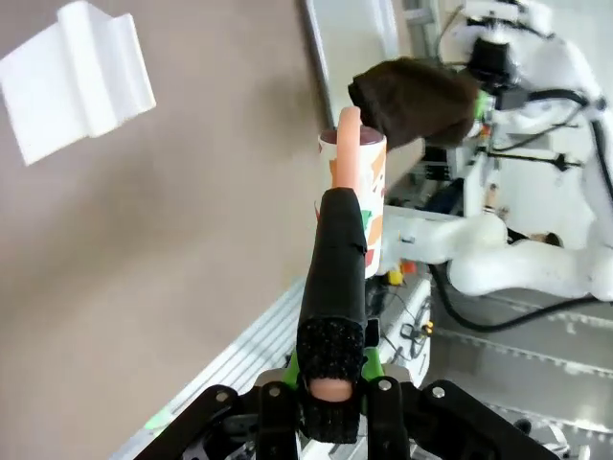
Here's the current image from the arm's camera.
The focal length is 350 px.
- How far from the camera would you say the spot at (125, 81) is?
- roughly 25.4 cm
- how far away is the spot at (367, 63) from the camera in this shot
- roughly 64.5 cm
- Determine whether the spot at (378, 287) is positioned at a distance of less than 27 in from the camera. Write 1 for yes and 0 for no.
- 0
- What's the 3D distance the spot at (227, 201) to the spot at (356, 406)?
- roughly 36.8 cm
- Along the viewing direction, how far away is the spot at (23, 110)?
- roughly 21.2 cm
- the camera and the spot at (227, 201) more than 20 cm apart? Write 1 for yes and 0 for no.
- 1
